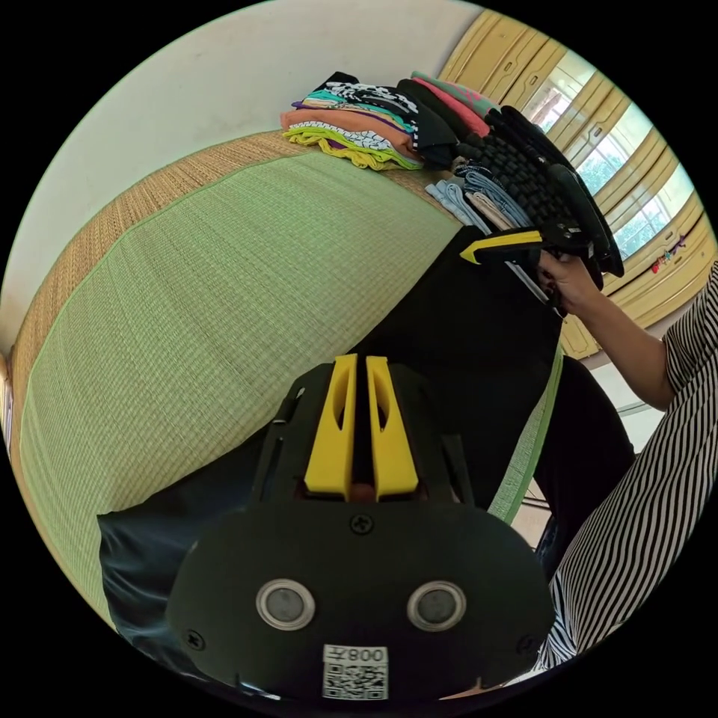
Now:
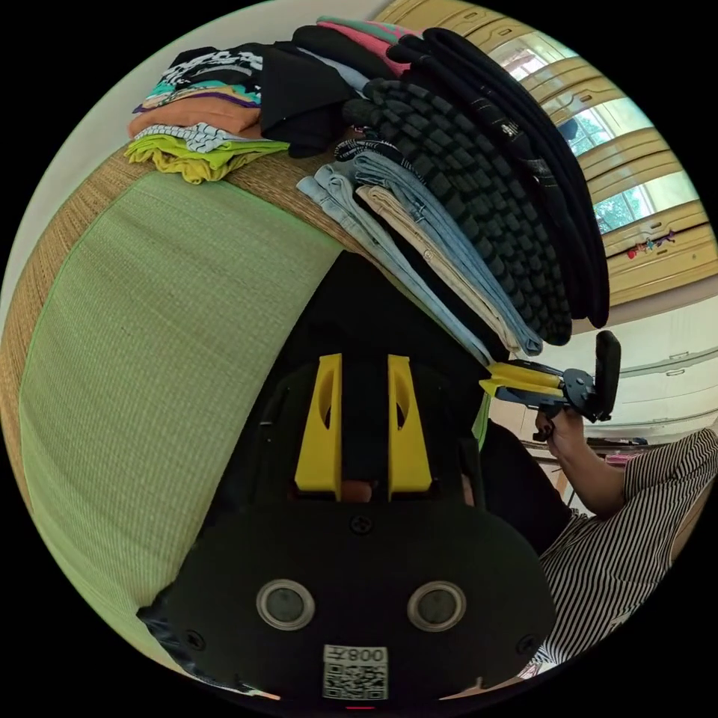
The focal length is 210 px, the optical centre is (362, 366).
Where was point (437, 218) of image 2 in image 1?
[512, 208]
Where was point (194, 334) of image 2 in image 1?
[385, 228]
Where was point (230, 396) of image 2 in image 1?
[410, 261]
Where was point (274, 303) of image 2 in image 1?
[429, 233]
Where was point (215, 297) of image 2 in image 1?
[395, 219]
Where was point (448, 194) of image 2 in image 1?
[518, 194]
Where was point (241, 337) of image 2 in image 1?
[414, 239]
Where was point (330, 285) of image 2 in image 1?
[456, 236]
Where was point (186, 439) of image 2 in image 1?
[376, 271]
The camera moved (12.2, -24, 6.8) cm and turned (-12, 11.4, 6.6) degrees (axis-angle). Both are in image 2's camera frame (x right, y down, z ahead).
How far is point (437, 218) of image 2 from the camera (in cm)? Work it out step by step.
Same point in image 1: (512, 208)
Lens distortion: too large to triangulate
Depth ≈ 18.9 cm
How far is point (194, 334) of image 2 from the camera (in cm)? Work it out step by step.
Same point in image 1: (385, 228)
Lens distortion: too large to triangulate
Depth ≈ 16.9 cm
